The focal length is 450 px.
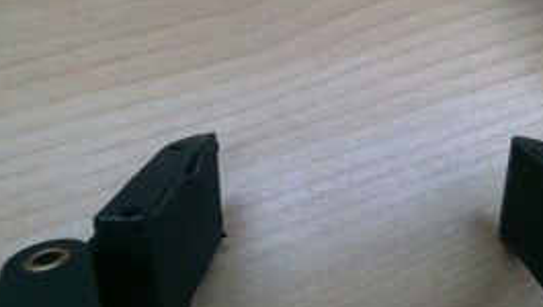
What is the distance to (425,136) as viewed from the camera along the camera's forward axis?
0.377 feet

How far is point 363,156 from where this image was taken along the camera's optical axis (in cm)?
11.4

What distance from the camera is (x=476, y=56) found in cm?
12.6

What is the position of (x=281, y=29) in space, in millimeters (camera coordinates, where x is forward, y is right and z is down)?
(136, 3, -38)

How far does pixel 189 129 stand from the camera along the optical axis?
4.79 inches

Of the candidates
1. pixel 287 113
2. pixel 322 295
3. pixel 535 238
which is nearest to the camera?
pixel 535 238

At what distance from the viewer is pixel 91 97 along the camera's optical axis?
0.129 meters

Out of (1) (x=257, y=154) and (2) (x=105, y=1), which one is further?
(2) (x=105, y=1)

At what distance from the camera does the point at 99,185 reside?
0.116 m

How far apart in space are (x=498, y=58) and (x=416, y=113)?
0.034 m

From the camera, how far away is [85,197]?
115mm

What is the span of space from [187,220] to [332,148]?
51 millimetres

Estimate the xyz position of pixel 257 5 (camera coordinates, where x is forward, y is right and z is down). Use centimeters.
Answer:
(14.2, -0.4, -4.7)

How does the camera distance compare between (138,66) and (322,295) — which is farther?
(138,66)

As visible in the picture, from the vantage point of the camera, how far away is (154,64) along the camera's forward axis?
13.3cm

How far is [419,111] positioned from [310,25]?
0.044 m

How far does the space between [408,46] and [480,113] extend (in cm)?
3.0

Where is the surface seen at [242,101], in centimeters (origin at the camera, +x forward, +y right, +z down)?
(12.5, -0.8, -1.5)

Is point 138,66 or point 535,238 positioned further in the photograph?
point 138,66

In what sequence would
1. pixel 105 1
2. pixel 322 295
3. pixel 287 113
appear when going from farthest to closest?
pixel 105 1 → pixel 287 113 → pixel 322 295

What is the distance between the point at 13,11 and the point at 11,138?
49 mm

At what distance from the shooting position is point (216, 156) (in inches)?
3.54

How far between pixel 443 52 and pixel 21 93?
12.2 centimetres
